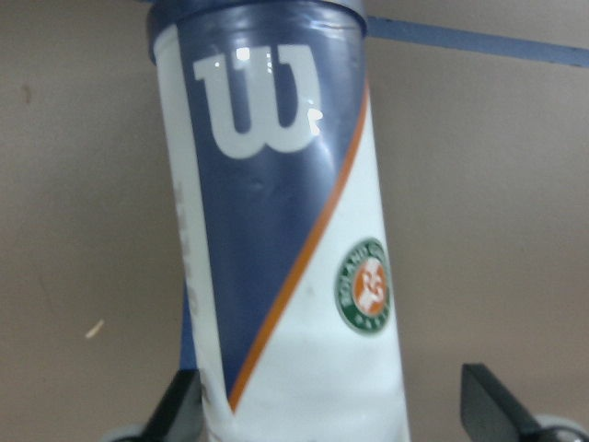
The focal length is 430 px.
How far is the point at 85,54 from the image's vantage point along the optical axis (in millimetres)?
179

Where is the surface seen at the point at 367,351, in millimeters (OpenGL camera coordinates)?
(21, -37, -124)

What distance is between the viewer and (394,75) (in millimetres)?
206

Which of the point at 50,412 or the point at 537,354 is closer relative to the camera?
the point at 50,412

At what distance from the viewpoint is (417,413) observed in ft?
0.688

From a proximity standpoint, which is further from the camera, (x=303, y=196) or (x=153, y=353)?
(x=153, y=353)

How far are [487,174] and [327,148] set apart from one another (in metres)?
0.134

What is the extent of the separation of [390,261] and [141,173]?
121 mm

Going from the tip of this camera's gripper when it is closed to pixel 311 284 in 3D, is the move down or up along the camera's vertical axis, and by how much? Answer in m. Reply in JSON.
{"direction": "up", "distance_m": 0.041}

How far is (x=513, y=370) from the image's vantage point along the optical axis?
0.721 feet

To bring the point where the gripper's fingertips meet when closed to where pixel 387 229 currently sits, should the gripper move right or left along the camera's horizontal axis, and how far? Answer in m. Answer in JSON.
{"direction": "right", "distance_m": 0.032}

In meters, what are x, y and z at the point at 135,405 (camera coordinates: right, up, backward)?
(-0.069, -0.079, -0.184)

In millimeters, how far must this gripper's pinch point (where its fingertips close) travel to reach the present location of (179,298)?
73

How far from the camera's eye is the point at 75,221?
7.05 inches

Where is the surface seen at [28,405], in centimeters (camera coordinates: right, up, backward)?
(-11.1, -7.6, -17.6)

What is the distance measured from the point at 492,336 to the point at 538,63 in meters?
0.144

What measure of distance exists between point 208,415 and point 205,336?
0.082 feet

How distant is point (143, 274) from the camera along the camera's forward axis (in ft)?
0.605

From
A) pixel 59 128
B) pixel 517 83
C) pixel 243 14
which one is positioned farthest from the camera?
pixel 517 83

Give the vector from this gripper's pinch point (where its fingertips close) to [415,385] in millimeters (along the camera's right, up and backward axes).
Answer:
(47, -22, -49)

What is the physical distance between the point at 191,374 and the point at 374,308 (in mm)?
62

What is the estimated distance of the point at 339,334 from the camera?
0.119m

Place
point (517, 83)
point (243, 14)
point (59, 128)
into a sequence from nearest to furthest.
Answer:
1. point (243, 14)
2. point (59, 128)
3. point (517, 83)

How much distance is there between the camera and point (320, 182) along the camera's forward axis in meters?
0.115

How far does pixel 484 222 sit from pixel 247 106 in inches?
6.06

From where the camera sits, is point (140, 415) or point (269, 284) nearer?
point (269, 284)

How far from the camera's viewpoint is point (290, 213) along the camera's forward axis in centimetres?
11.3
